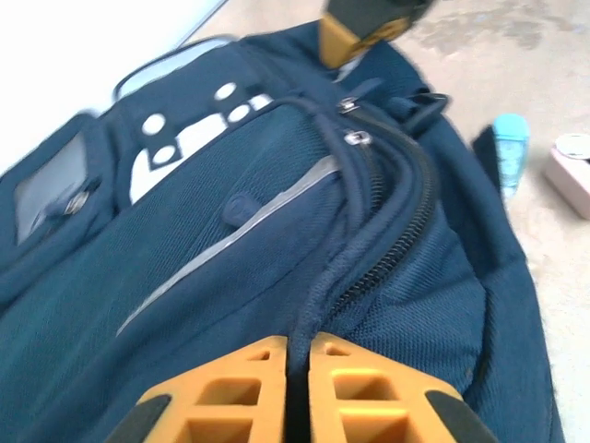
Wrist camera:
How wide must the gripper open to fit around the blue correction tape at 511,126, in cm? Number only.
2.3
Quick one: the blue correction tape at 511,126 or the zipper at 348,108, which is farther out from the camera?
blue correction tape
